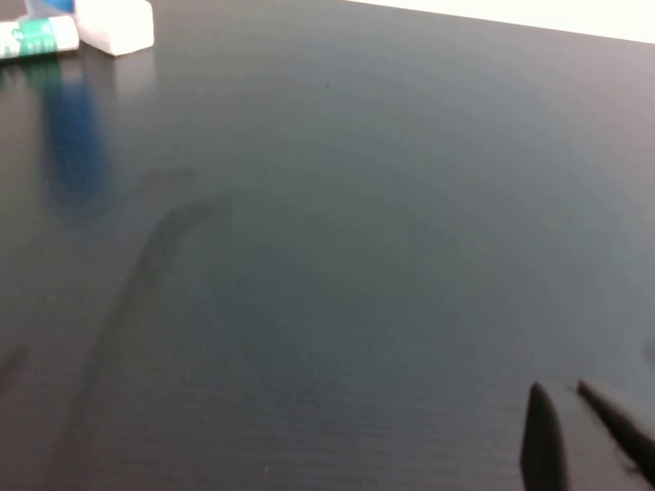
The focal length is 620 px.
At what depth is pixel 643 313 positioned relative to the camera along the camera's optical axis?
230mm

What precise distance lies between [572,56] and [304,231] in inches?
10.85

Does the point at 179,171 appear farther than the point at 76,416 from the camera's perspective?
Yes

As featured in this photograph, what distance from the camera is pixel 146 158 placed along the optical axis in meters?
0.270

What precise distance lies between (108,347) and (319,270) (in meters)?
0.078

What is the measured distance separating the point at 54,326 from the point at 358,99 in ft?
0.683

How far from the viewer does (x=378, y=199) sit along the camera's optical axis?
266 mm

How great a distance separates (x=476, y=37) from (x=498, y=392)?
0.307 meters

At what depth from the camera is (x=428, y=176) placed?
0.939 feet

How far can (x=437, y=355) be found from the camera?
7.97 inches

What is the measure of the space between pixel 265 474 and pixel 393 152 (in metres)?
0.179

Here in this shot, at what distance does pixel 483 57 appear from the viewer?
40.0cm

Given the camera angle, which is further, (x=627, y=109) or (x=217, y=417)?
(x=627, y=109)

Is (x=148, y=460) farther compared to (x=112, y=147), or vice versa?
(x=112, y=147)

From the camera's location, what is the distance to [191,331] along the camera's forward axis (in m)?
0.197

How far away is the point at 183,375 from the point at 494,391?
0.314 feet

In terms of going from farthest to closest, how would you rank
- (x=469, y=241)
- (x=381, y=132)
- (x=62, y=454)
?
(x=381, y=132)
(x=469, y=241)
(x=62, y=454)

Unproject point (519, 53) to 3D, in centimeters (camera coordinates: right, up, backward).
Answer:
(13.2, 13.2, -41.1)

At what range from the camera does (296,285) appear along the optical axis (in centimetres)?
21.9

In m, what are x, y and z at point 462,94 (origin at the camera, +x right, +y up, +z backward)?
(0.082, 0.091, -0.356)

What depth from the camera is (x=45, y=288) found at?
0.671ft

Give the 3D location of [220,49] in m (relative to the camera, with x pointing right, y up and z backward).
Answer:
(-0.058, 0.120, -0.366)

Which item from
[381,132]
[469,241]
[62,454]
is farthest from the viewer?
[381,132]
